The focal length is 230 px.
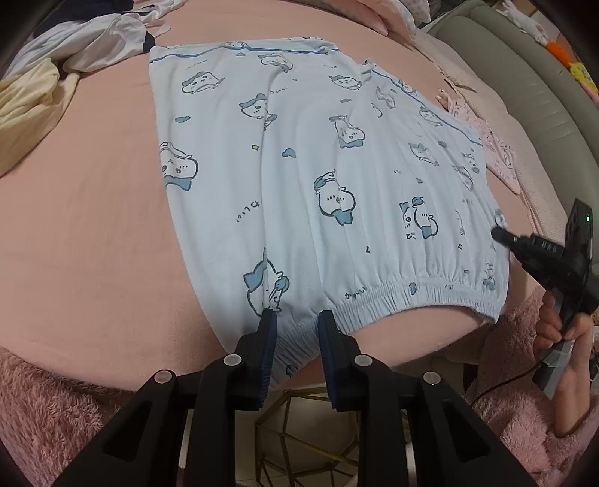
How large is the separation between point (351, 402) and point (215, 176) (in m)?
0.134

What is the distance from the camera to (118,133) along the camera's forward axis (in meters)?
0.123

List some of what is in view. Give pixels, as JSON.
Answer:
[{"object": "fluffy pink blanket", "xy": [55, 393]}, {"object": "pink garment", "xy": [498, 150]}, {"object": "pink bed sheet", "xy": [93, 224]}]

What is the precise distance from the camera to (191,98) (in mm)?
143

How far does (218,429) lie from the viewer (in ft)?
0.149

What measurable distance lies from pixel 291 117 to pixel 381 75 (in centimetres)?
23.5

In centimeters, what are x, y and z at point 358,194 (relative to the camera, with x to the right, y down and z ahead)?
(4.5, -4.4, 15.6)

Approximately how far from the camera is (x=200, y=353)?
10.7 cm

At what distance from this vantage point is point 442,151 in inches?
8.86

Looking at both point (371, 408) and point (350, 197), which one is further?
point (350, 197)

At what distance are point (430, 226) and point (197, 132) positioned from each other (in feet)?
0.634

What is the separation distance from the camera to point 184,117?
0.136 m

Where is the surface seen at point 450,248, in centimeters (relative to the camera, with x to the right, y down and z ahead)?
(13.7, -0.8, 17.0)

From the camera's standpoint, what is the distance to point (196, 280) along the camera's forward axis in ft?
0.370

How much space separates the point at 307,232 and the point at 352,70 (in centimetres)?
25.2

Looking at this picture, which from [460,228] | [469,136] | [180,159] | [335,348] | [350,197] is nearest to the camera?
[335,348]

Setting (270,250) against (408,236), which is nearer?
(270,250)

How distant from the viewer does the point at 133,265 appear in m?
0.108
